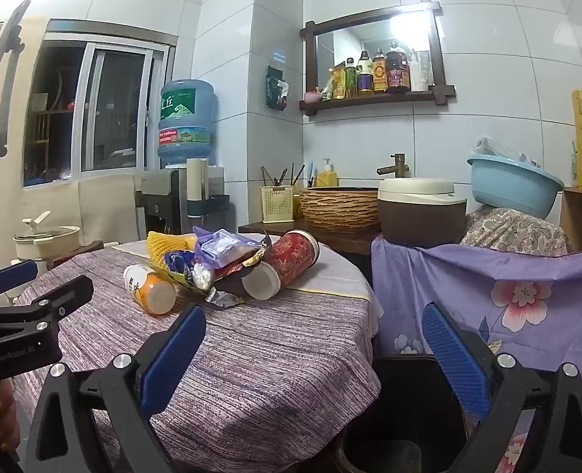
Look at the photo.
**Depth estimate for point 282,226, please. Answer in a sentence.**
From the viewpoint of this photo, point 282,226 is 1.098 m away.

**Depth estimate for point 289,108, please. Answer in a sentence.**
From the viewpoint of this photo, point 289,108 is 1.269 m away.

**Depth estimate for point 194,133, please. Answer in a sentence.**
From the viewpoint of this photo, point 194,133 is 1.075 m away.

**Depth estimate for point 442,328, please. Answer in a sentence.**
From the viewpoint of this photo, point 442,328 is 0.084 m away.

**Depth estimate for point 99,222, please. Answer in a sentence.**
From the viewpoint of this photo, point 99,222 is 1.041 m away.

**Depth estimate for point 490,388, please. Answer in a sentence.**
From the viewpoint of this photo, point 490,388 is 0.051 m away.

